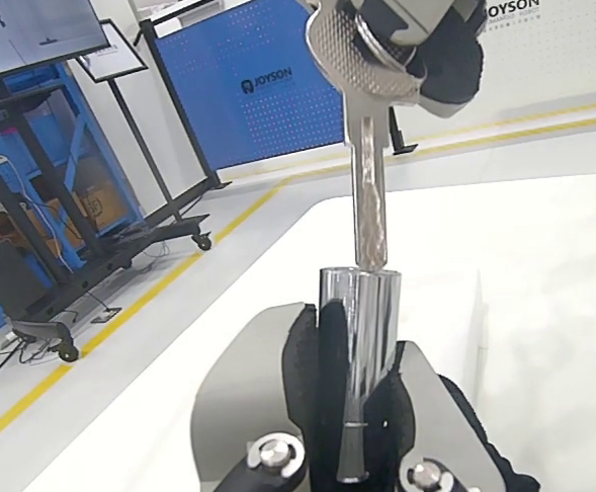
[INFO] camera range to the silver key at (367, 185): 0.12 m.
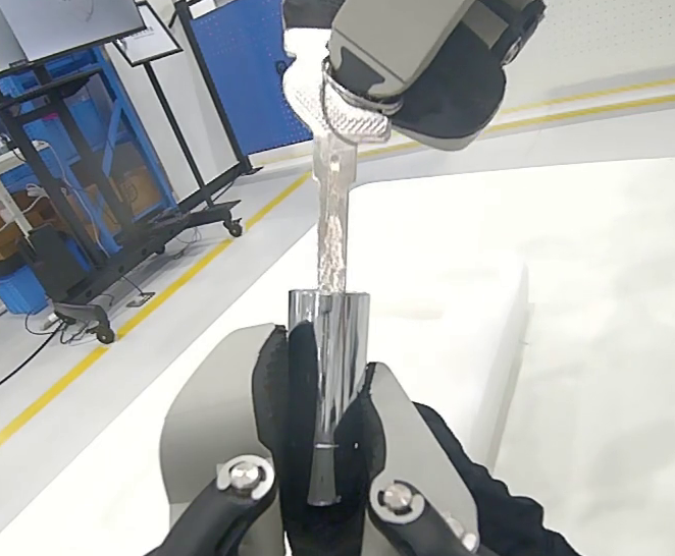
[INFO] camera range to the lock at (342, 320): 0.12 m.
